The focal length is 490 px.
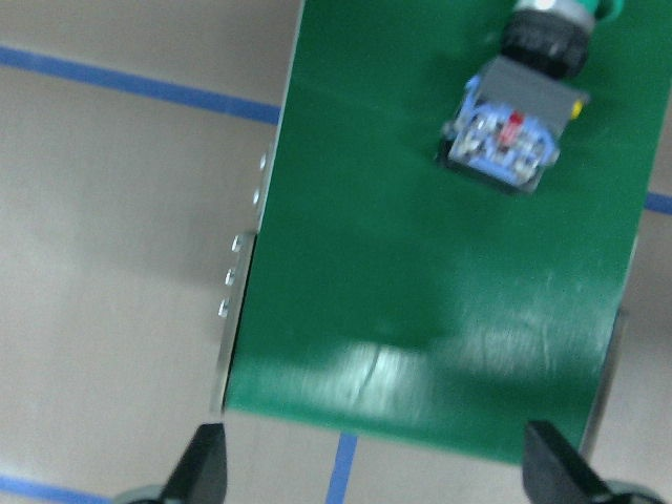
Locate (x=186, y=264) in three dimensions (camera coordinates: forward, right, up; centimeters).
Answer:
(26.6, -8.4, -0.7)

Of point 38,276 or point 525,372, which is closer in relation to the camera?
point 525,372

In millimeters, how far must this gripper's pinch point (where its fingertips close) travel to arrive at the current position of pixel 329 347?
46

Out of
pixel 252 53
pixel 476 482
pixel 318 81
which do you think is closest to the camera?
pixel 318 81

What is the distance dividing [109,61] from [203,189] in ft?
0.27

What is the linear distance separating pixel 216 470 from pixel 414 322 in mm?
96

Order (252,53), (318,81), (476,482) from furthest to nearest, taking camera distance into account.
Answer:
(476,482) > (252,53) > (318,81)

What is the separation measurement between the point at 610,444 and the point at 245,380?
0.22 m

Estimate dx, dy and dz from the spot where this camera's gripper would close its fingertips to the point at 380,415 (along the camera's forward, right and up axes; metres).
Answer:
(0.041, 0.005, -0.010)

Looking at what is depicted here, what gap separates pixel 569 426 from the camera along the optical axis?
20.3 centimetres

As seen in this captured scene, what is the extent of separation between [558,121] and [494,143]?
0.075 feet

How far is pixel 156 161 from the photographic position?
0.859 ft

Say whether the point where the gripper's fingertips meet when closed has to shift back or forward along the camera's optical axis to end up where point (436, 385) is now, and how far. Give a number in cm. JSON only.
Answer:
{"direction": "forward", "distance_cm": 4.1}

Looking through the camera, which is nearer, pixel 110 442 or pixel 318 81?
pixel 318 81

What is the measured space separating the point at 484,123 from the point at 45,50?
231 millimetres

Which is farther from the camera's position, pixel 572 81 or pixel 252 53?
pixel 252 53

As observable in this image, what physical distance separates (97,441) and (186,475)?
7.68 inches

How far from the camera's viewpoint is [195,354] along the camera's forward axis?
0.886 ft

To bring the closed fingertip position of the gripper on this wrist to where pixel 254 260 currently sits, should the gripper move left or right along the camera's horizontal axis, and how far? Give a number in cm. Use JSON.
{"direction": "left", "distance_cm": 4.6}

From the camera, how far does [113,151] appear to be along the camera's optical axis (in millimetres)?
261

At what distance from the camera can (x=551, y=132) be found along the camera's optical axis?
17.4cm

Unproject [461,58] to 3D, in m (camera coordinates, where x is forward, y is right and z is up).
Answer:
(0.189, 0.047, 0.075)

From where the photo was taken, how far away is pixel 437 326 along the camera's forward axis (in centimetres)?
19.9

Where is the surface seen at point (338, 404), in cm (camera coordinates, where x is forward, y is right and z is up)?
(20.1, -0.1, -6.4)

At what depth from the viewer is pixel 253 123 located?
261mm

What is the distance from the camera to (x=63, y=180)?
0.857ft

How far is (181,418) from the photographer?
27.3 centimetres
